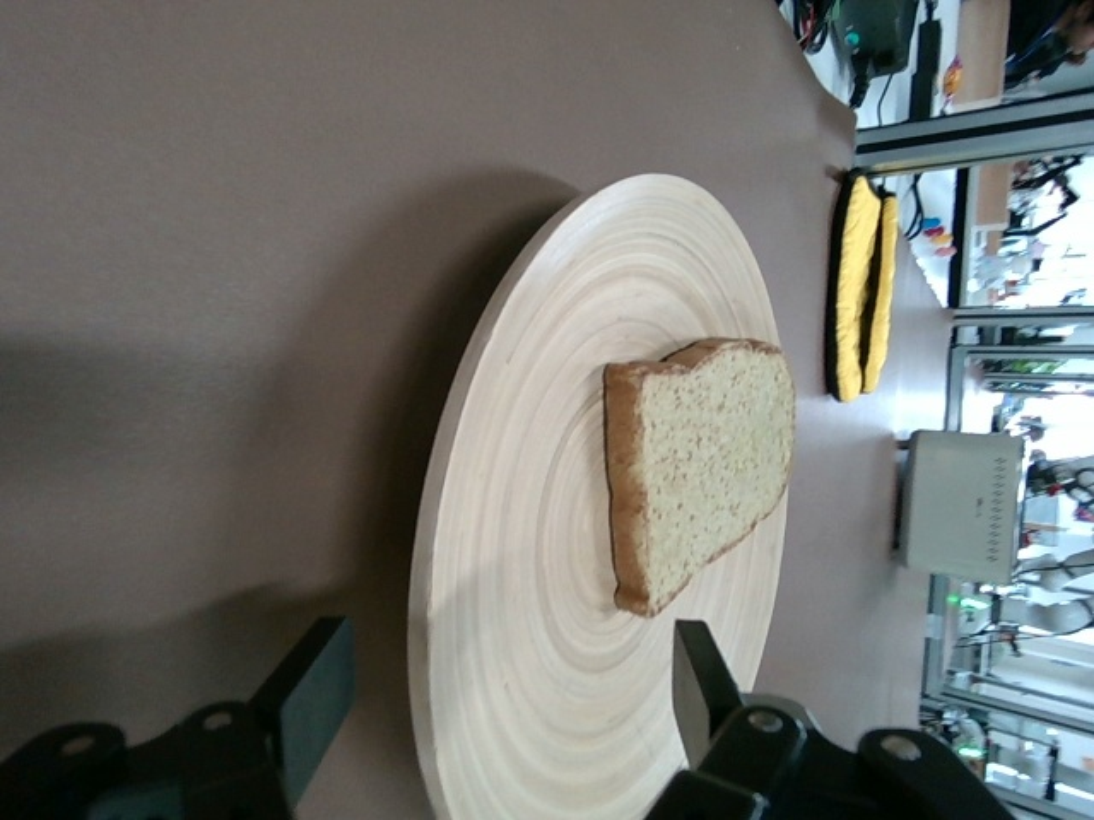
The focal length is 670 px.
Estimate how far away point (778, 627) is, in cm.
58.1
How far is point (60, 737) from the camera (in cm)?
10.0
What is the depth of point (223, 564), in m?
0.171
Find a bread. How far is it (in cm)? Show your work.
Position in the image: (701, 419)
Endpoints: (696, 344), (706, 563)
Size in the image = √((706 − 696)² + (563 − 344)²) = 219 px
Actual size ≈ 11.1 cm
Depth = focal length × actual size ÷ size in the image = 670 × 11.1 ÷ 219 = 34.0 cm
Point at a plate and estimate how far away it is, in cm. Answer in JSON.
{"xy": [541, 684], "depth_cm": 25.8}
